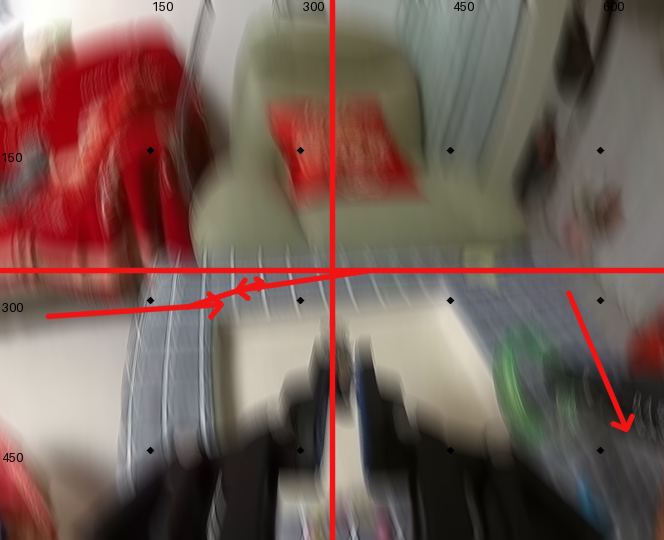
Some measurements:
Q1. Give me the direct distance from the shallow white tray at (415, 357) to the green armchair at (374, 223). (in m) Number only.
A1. 0.448

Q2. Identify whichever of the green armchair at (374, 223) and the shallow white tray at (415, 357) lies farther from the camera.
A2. green armchair

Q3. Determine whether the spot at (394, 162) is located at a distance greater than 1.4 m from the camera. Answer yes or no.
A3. No

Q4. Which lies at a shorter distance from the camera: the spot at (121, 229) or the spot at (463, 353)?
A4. spot at (463, 353)

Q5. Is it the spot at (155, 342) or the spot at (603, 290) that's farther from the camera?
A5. spot at (603, 290)

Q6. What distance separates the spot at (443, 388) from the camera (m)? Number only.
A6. 0.304

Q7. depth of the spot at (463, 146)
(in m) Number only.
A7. 1.077

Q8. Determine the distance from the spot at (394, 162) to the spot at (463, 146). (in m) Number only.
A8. 0.406

